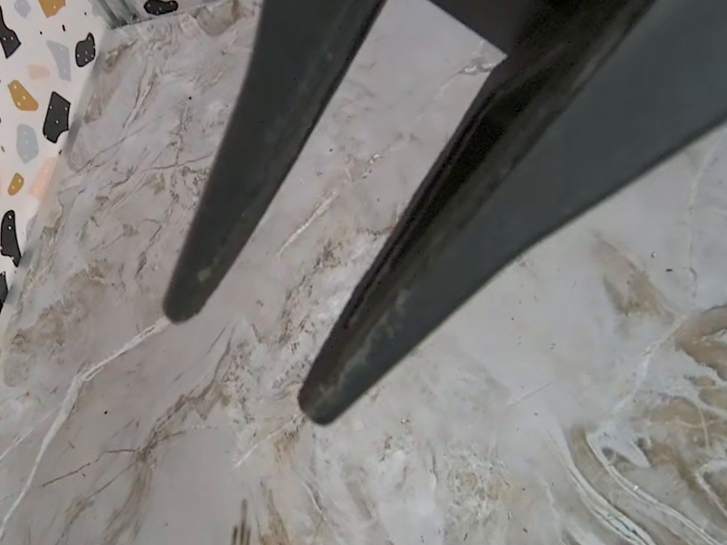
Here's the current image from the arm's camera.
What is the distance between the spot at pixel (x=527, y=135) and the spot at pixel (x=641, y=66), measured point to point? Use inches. 0.5
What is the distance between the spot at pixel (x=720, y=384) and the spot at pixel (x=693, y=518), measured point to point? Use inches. 2.7
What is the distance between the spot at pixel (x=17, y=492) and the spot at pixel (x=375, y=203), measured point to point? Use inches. 14.4
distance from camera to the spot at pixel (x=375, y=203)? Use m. 0.481
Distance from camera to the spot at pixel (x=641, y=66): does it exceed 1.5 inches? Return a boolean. True
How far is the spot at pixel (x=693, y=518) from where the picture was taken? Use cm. 34.5
